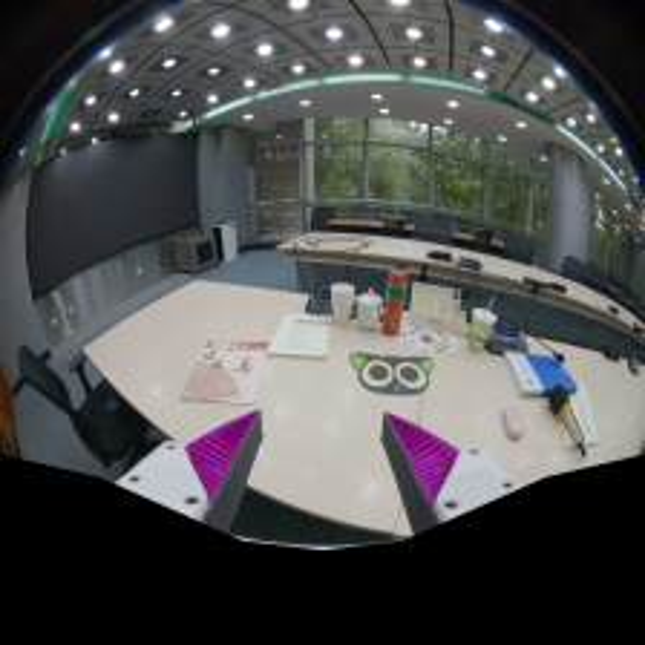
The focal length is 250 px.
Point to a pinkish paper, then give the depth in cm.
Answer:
(223,375), 65.3 cm

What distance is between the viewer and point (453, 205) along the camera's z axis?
14.329 ft

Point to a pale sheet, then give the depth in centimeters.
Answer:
(300, 338), 81.6 centimeters

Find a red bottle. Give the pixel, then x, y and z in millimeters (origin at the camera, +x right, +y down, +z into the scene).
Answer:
(393, 312), at (230, -31, 807)

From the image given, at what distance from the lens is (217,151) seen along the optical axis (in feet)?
12.51

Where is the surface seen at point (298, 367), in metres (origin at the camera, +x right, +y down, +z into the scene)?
(-0.070, 0.128, 0.702)

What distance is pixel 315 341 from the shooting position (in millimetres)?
799

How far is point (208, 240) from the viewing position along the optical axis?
4058 mm

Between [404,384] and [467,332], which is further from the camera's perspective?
[467,332]

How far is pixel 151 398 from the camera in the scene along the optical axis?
550 millimetres

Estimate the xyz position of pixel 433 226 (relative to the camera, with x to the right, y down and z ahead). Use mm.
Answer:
(1272, -1103, 2562)

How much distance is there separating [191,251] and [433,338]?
414.4 centimetres

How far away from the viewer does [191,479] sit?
7.3 cm

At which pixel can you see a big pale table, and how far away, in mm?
[318, 404], 577 mm

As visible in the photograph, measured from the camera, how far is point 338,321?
0.90 m

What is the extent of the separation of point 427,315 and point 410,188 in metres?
4.76

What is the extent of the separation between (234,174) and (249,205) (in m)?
0.90

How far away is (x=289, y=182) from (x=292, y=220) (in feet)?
2.89

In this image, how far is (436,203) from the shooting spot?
4.47m

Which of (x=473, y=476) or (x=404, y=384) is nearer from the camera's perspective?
(x=473, y=476)

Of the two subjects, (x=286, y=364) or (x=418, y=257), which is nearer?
(x=286, y=364)
